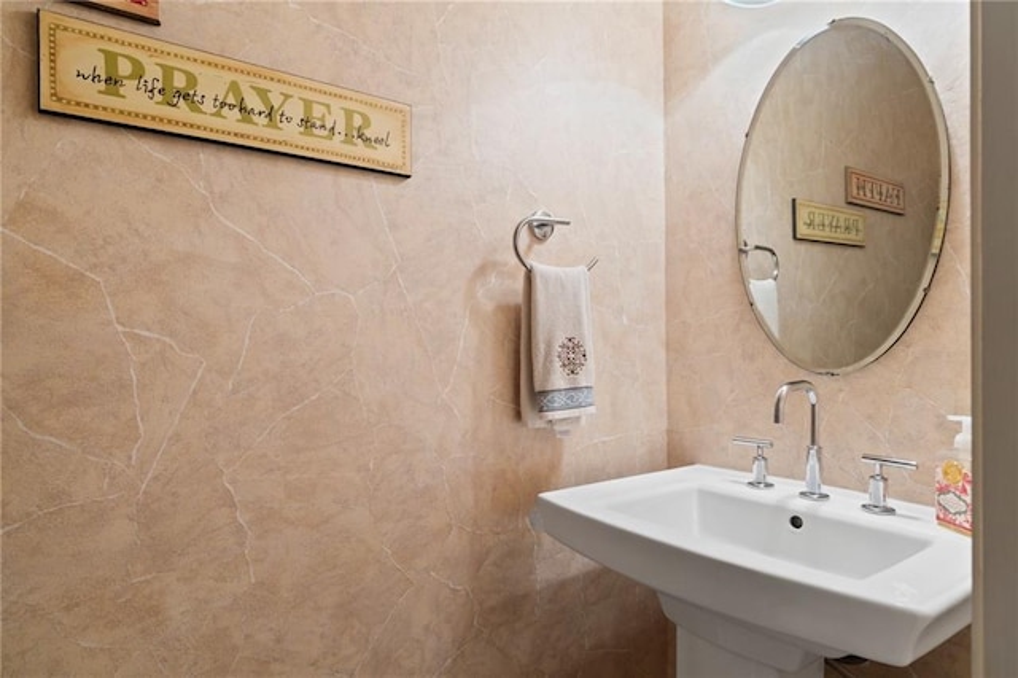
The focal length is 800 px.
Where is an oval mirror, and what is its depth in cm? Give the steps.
Position in the image: (843, 196)
Opposite edges: (824, 371), (859, 21)
Size in the image = sqrt((859 - 824)^2 + (371 - 21)^2) = 352 px
Physical size ≈ 69.7 cm
Depth = focal length * physical size / size in the image = 800 * 69.7 / 352 = 158.4 cm
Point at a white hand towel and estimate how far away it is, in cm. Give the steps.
Position in the image: (555, 347)
Opposite edges: (555, 432), (557, 268)
Size in the image = sqrt((557 - 555)^2 + (432 - 268)^2) = 164 px
Physical size ≈ 33.1 cm
Depth = focal length * physical size / size in the image = 800 * 33.1 / 164 = 161.5 cm
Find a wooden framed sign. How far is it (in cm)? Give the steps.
Position in the image: (213, 96)
Opposite edges: (42, 58), (407, 144)
Size in the image = sqrt((407 - 42)^2 + (144 - 58)^2) = 375 px
Physical size ≈ 59.4 cm
Depth = focal length * physical size / size in the image = 800 * 59.4 / 375 = 126.7 cm
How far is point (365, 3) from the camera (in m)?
1.435
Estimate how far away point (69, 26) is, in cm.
116.2
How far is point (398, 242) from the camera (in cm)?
147.6
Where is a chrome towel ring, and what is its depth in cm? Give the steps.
Position in the image: (540, 233)
Opposite edges: (516, 228), (597, 258)
Size in the image = sqrt((597 - 516)^2 + (258 - 228)^2) = 86 px
Physical size ≈ 17.9 cm
Depth = focal length * physical size / size in the image = 800 * 17.9 / 86 = 166.5 cm
